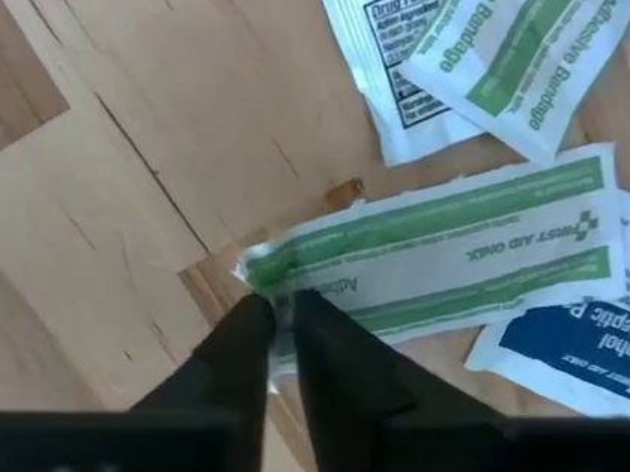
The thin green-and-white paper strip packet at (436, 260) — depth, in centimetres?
9.2 centimetres.
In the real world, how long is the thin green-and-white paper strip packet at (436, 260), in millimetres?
It measures roughly 70 millimetres.
